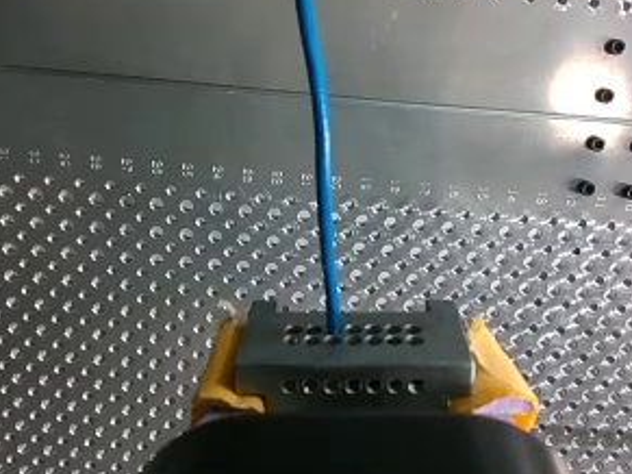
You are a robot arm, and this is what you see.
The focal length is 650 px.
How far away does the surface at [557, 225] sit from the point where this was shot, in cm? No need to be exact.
44 cm

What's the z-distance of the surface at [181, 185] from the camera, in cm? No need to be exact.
44 cm

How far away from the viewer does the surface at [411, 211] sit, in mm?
445 mm

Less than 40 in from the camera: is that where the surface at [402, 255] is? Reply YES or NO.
YES

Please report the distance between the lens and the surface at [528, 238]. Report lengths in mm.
447 mm

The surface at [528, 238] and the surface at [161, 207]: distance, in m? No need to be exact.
0.25 m

